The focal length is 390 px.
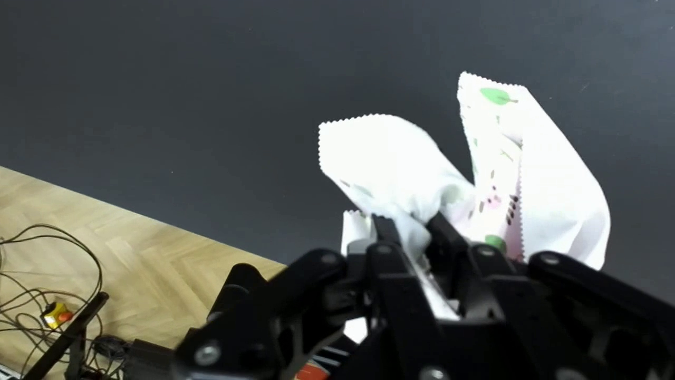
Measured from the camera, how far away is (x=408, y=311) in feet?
0.295

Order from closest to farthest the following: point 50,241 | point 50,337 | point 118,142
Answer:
1. point 118,142
2. point 50,241
3. point 50,337

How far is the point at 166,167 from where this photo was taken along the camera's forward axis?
0.441 meters

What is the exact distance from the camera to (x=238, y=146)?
42.1 centimetres

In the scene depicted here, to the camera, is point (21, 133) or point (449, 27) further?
point (21, 133)

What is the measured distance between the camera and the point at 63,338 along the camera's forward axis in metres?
1.467

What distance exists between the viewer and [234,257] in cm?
149.5

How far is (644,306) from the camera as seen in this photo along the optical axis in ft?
0.328

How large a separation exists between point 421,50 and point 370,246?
27.8 centimetres

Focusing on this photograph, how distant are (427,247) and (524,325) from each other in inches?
2.91

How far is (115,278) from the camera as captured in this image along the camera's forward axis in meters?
1.598

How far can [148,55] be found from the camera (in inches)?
15.00

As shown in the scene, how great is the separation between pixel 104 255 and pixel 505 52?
1658 millimetres

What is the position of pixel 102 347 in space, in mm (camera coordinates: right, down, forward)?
(-1035, 676, 1689)

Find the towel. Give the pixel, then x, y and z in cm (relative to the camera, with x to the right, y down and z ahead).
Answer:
(389,152), at (2.2, -1.7, 17.0)

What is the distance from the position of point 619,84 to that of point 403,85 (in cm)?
19.6

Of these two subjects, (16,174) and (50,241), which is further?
(50,241)

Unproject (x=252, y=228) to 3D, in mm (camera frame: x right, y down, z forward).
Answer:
(-107, 45, 474)
